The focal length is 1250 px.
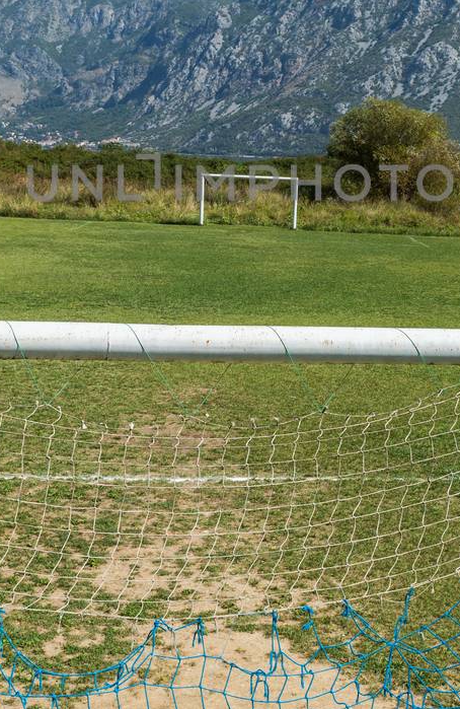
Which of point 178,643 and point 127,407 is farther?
point 127,407

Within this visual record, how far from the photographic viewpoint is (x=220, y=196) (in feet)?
104

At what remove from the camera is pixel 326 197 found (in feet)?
111

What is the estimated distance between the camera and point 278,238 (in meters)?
23.5

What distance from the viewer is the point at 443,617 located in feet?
16.4

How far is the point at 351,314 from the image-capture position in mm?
12883

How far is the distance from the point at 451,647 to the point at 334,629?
0.45 meters

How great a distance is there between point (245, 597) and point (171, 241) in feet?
56.5

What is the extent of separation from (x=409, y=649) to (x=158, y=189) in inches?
1136

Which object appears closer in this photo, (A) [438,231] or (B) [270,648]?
(B) [270,648]

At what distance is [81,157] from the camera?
46496mm

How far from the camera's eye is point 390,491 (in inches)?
271

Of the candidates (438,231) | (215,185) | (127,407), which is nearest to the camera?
(127,407)

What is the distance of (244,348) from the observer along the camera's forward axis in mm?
3369

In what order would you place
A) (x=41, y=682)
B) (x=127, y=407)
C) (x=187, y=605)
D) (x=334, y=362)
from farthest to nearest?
(x=127, y=407) → (x=187, y=605) → (x=41, y=682) → (x=334, y=362)

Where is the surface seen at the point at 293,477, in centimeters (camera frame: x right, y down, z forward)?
(35, 67, 710)

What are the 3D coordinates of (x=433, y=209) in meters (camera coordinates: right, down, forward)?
(4.98, -3.53, 30.44)

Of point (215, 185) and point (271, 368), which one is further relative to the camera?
point (215, 185)

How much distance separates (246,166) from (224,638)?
36.1m

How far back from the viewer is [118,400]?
8884 mm

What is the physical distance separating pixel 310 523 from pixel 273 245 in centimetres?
1585

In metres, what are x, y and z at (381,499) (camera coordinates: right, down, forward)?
(0.79, 0.75, 6.70)

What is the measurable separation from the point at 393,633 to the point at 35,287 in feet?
33.4
